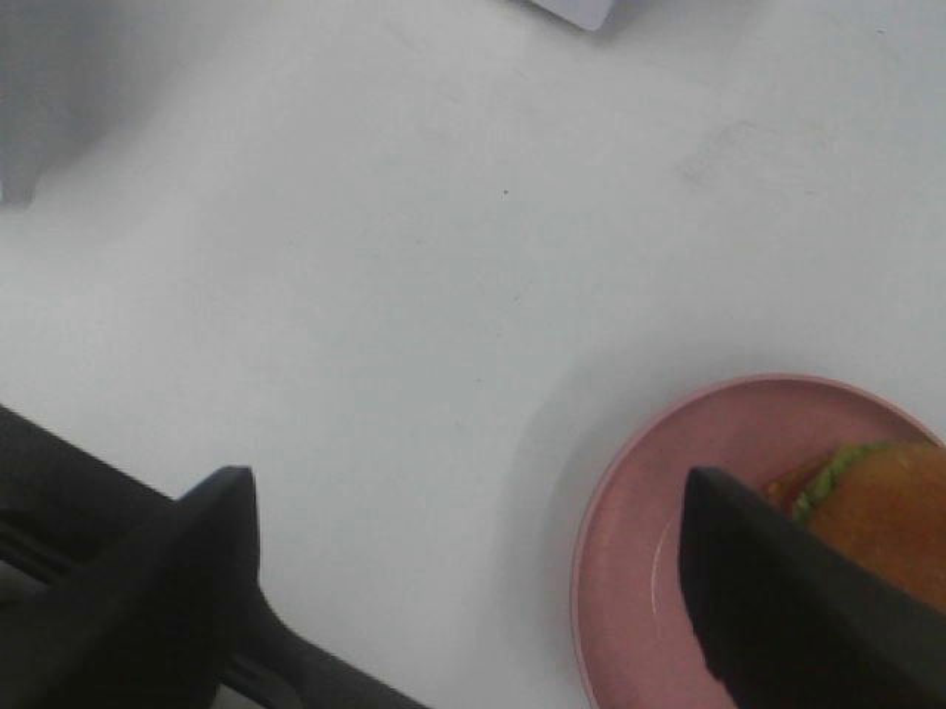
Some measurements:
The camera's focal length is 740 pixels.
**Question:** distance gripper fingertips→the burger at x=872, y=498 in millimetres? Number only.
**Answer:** 222

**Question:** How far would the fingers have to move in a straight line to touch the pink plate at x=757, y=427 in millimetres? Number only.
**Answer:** 284

